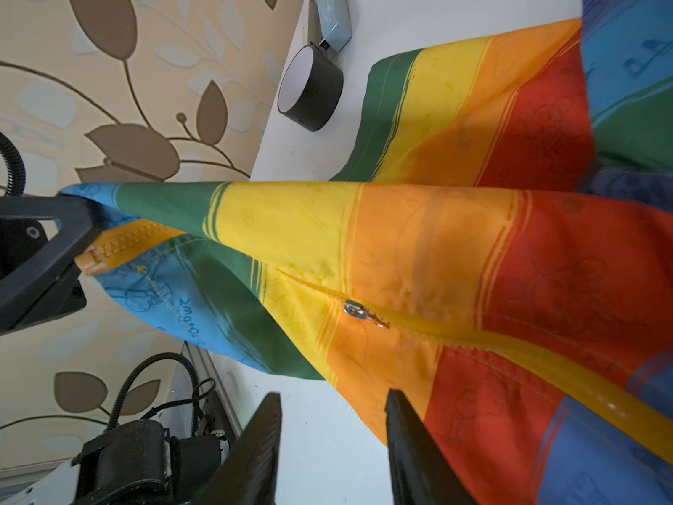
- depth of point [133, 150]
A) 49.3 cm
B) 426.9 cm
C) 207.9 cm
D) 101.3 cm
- A
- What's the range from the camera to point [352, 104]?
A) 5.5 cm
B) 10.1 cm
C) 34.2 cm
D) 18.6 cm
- C
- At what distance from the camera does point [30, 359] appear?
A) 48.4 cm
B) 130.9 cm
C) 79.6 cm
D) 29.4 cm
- A
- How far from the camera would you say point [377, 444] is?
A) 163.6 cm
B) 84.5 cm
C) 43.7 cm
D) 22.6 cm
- D
